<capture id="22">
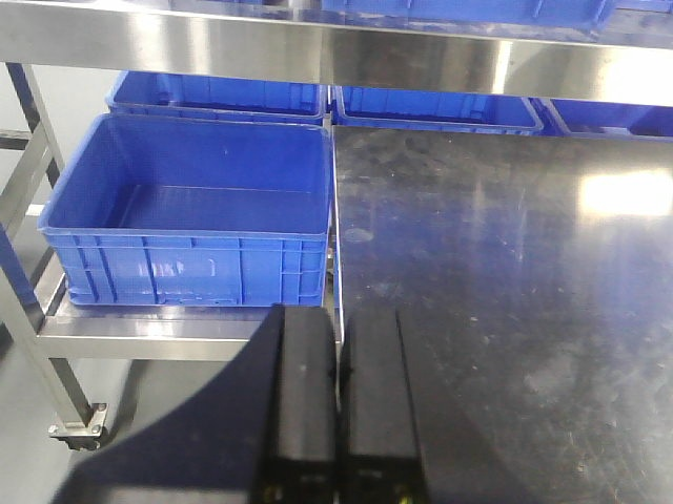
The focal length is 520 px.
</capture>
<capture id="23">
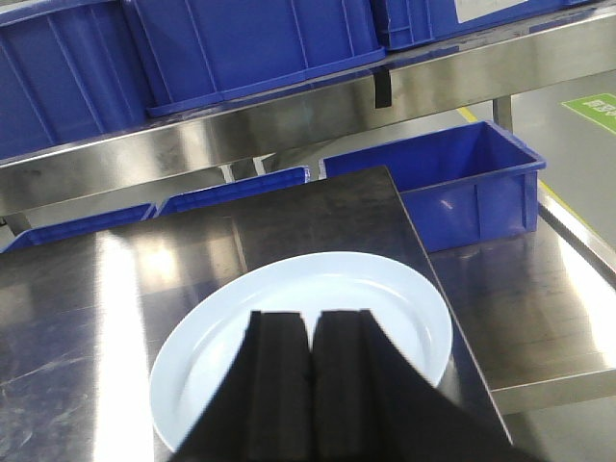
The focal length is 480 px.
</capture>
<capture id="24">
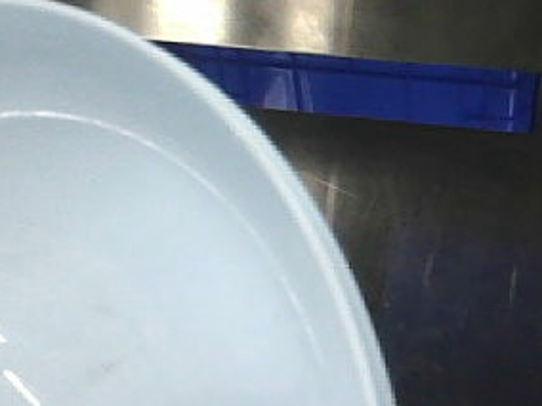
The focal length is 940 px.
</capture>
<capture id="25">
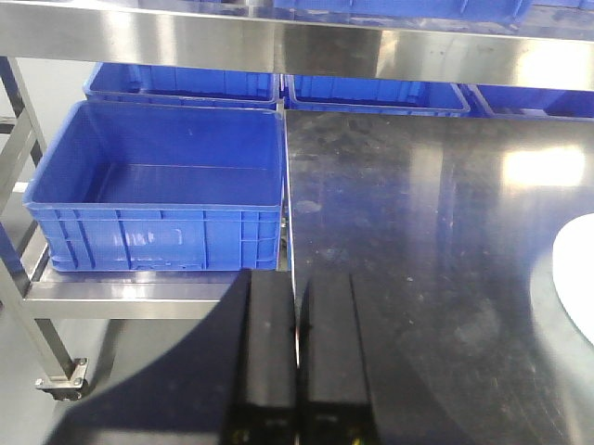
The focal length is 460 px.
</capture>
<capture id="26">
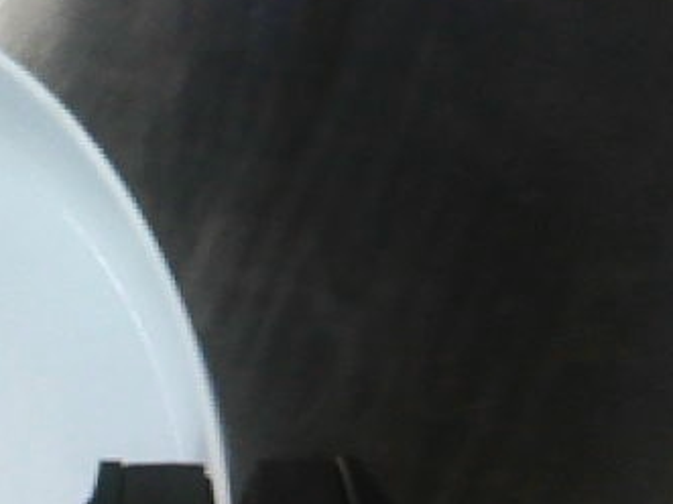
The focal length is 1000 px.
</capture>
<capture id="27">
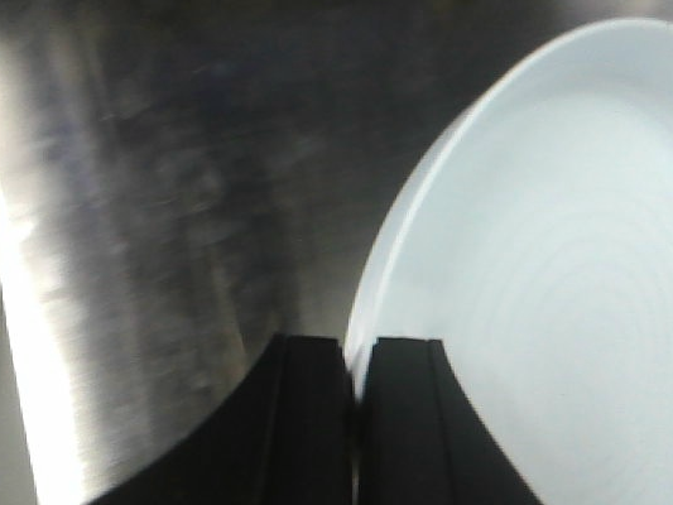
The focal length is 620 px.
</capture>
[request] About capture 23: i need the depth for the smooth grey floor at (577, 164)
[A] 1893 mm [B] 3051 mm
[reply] A
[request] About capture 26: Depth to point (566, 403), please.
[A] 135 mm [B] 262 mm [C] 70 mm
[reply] B
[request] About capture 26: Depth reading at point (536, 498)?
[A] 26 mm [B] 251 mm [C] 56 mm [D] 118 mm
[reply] B
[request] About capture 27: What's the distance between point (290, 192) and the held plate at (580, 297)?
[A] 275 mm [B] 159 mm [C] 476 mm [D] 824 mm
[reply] B
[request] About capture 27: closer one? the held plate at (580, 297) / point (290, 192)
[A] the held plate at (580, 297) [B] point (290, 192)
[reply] A
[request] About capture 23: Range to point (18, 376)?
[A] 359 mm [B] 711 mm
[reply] A
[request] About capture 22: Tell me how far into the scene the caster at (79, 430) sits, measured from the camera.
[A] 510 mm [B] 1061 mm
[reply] B
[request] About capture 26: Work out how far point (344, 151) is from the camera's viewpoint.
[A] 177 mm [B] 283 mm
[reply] B
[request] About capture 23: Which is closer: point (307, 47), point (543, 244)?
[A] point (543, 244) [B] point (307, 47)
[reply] B
